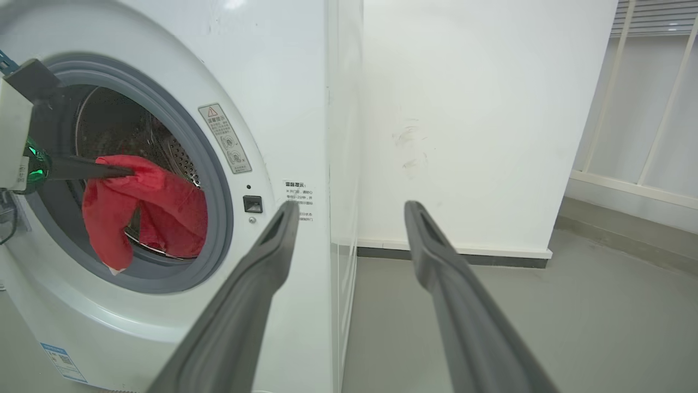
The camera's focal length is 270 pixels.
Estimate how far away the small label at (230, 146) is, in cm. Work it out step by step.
Real size ≈ 8.2 cm
Opposite edges: (208, 105), (244, 172)
Apparent size = √((244 - 208)² + (172 - 105)²) = 76 px
Distance from the camera = focal length · real size / apparent size = 270 · 8.2 / 76 = 29.1 cm
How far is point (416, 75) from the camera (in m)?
0.814
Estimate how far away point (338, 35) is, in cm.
29.1
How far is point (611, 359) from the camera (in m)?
0.621
